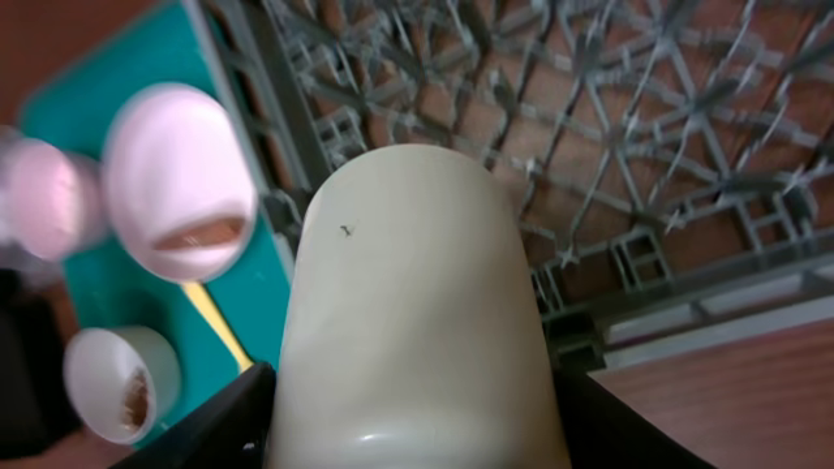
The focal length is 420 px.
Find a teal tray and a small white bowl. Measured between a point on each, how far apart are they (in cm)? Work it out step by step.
Teal tray: at (151, 56), depth ≈ 42.0 cm
Small white bowl: at (108, 352), depth ≈ 45.0 cm
Gap across the image ≈ 31.3 cm
Depth gap = 45.0 - 42.0 = 3.0 cm
Distance = sqrt(gap across the image^2 + depth gap^2) = sqrt(31.3^2 + 3.0^2) = 31.4 cm
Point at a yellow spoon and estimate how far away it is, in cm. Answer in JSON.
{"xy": [196, 292], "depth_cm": 42.6}
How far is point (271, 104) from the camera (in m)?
0.309
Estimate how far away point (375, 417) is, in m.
0.068
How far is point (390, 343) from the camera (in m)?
0.076
